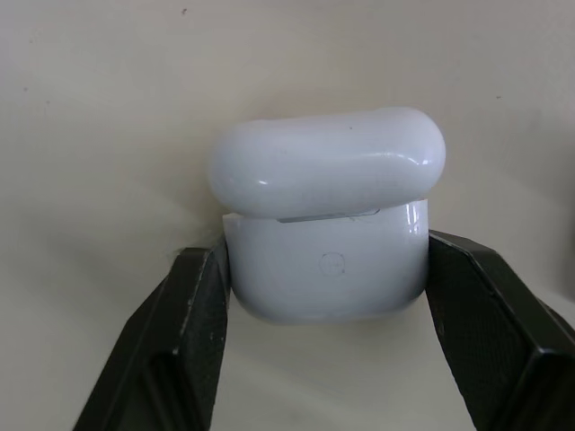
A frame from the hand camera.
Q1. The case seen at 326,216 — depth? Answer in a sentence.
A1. The depth at the case seen at 326,216 is 7.9 centimeters.

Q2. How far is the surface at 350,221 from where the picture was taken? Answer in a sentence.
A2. The range from the camera to the surface at 350,221 is 8.0 centimeters.

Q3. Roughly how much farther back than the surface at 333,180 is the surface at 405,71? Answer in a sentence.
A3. The additional distance from the camera to the surface at 405,71, beyond the surface at 333,180, is 2.5 centimeters.

